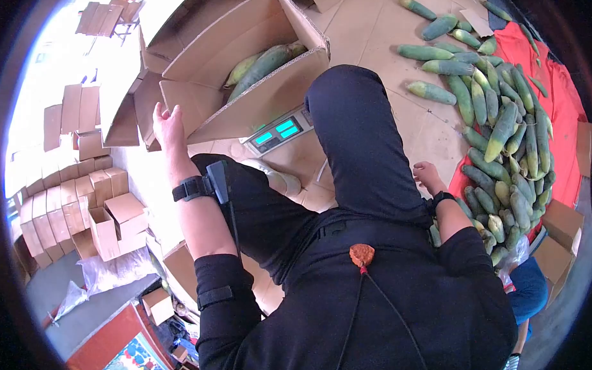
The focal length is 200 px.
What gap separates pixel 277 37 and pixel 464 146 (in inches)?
30.68

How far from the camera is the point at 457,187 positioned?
0.582 metres

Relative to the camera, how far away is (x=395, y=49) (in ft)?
1.788

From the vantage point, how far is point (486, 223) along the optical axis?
19.22 inches

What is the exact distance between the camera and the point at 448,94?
0.485m

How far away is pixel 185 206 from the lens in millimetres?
281

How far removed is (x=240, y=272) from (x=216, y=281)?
0.047 metres

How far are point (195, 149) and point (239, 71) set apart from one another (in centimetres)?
41.6

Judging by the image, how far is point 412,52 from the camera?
1.595 ft

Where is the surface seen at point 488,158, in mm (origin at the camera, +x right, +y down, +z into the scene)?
(672, -93, 436)

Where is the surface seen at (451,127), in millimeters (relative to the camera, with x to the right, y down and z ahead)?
(587, -221, 555)

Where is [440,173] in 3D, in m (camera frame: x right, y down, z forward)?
(0.546, -0.043, 0.600)

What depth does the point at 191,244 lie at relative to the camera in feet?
0.923

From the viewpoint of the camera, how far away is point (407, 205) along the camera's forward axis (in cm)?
31.0

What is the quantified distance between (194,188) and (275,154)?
465 millimetres

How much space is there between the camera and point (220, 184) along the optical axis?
0.310 m
